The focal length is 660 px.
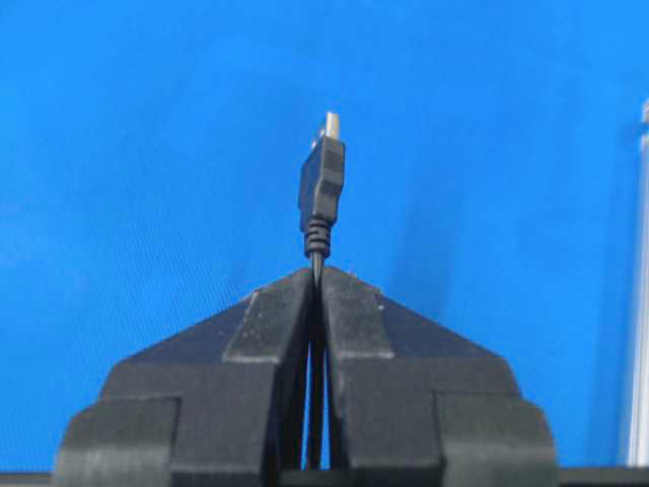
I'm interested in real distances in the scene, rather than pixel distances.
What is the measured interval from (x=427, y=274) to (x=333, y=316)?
0.120 metres

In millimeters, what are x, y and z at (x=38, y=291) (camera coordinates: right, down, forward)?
(-93, 13, 216)

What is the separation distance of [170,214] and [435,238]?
0.096m

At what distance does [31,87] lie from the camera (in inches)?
10.24

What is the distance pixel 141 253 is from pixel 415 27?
0.161 m

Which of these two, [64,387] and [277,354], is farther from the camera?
[64,387]

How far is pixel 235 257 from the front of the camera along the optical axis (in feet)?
0.751

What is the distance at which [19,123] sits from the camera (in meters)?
0.251

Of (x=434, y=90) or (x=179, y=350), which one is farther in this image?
(x=434, y=90)

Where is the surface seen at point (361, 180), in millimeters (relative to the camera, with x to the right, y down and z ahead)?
(16, -28, 250)

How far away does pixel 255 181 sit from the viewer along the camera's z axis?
246 millimetres

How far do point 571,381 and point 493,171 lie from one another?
3.38 inches

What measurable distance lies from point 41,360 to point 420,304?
0.124 meters

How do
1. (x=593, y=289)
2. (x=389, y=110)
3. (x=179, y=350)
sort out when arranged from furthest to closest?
(x=389, y=110)
(x=593, y=289)
(x=179, y=350)

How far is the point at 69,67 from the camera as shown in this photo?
0.877ft

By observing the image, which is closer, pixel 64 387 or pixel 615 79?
pixel 64 387

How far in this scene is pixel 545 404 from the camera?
8.31 inches

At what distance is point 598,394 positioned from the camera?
0.215m

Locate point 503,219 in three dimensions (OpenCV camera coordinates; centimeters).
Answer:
(6.8, -1.2, 24.6)

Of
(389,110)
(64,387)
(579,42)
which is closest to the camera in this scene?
(64,387)

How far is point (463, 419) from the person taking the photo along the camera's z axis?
3.11 inches

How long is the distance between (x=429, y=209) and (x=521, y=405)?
170mm

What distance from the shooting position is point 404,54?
287 mm
